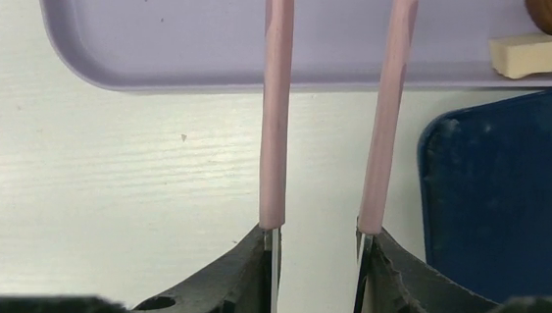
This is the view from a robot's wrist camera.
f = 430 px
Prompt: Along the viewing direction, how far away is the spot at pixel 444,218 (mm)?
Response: It's 237mm away.

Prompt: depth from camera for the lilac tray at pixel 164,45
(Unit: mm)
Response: It's 234mm away.

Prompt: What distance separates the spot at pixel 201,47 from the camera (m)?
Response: Roughly 0.232m from the viewpoint.

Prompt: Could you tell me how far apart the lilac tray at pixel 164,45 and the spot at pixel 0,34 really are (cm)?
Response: About 8.9cm, straight-line.

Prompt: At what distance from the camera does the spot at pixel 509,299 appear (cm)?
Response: About 24.5cm from the camera.

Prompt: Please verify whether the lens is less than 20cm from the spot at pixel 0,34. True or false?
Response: False.

